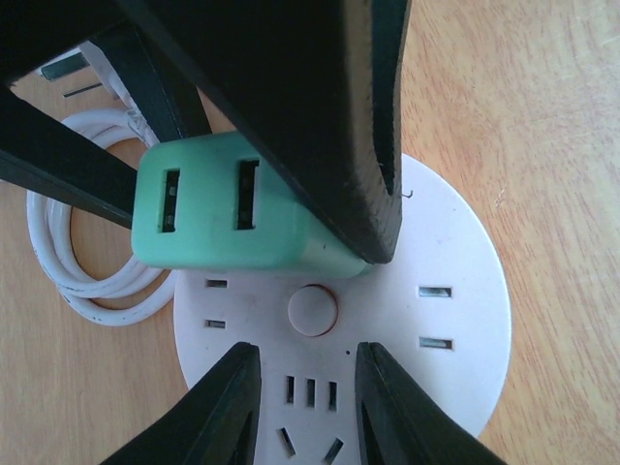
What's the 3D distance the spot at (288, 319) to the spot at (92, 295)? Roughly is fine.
approx 11 cm
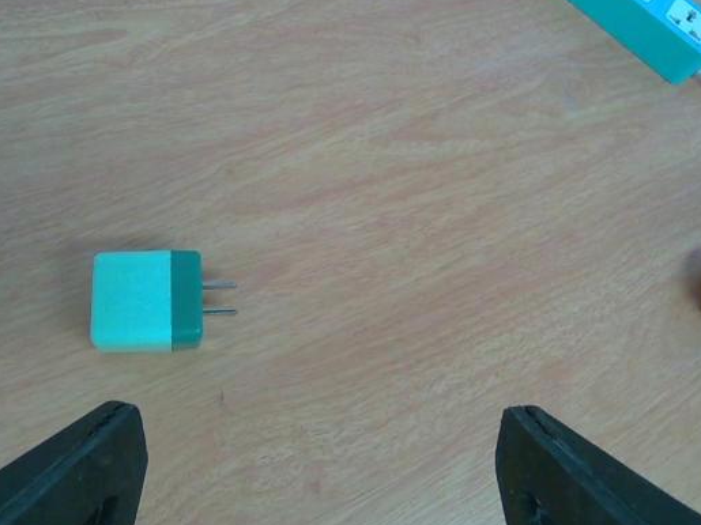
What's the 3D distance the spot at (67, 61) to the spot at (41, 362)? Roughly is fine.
approx 16 cm
